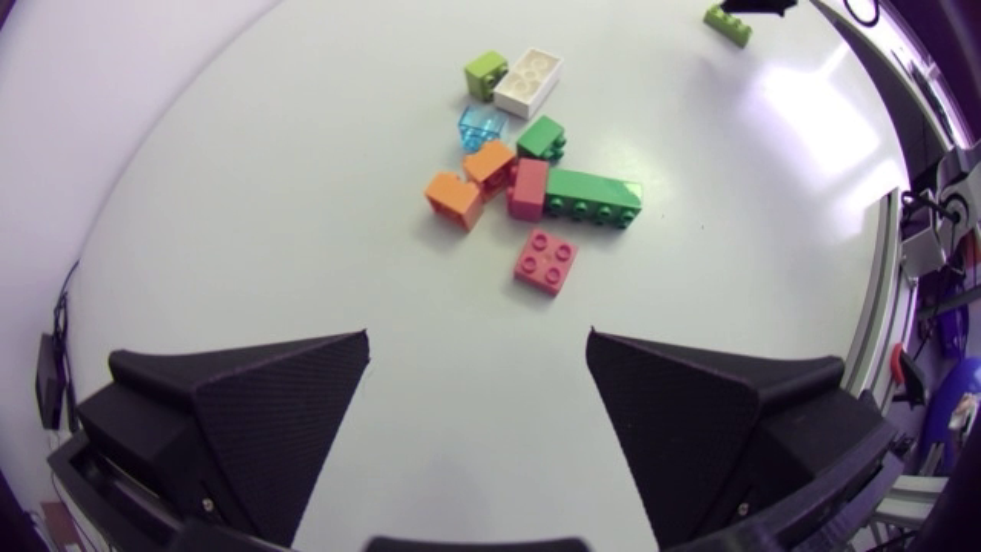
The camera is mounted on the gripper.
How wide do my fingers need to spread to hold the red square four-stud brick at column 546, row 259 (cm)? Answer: Maybe 3.1 centimetres.
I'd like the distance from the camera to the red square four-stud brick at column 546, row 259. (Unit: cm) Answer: Around 21.0 centimetres.
